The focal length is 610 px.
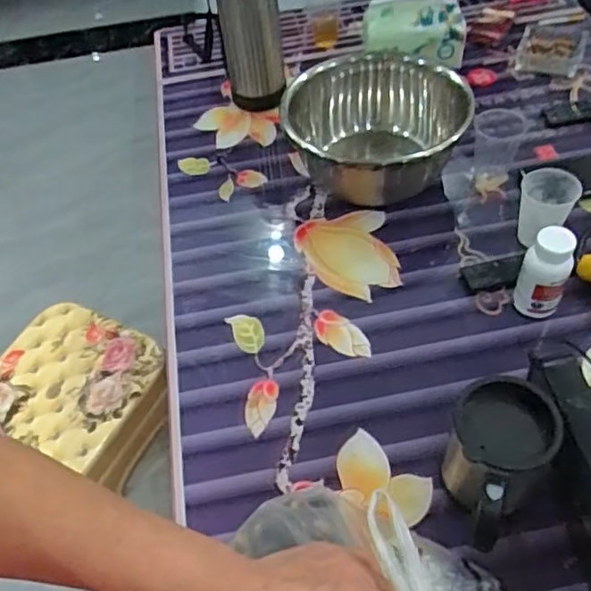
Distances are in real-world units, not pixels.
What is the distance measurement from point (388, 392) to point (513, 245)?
0.884 feet

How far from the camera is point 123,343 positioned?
3.141 ft

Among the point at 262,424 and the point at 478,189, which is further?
the point at 478,189

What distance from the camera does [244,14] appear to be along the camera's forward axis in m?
0.99

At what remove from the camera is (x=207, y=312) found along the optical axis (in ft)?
2.46

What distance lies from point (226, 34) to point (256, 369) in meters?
0.66

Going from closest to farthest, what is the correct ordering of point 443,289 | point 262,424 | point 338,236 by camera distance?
point 262,424 → point 443,289 → point 338,236

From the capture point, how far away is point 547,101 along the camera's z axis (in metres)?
0.96

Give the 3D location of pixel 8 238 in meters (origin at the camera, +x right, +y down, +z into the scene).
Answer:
(-0.877, -0.173, 1.868)

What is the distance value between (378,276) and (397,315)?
0.07 m

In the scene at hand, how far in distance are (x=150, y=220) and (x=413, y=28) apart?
1.13m

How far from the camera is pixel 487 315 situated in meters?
0.71

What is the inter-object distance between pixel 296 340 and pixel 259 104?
480 mm

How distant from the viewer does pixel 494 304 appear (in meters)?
0.72

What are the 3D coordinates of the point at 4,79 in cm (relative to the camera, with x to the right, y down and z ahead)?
(-114.9, -85.6, 241.7)

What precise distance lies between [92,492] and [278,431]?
0.30 m

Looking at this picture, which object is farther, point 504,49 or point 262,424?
point 504,49

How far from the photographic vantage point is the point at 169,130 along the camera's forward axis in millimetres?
977

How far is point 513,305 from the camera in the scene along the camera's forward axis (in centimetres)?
70.4

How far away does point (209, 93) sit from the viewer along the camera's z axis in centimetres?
105.4

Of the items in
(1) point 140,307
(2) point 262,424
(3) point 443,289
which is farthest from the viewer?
(1) point 140,307

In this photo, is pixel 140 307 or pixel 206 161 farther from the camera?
pixel 140 307

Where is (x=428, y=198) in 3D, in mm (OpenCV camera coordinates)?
(185, -135, 851)
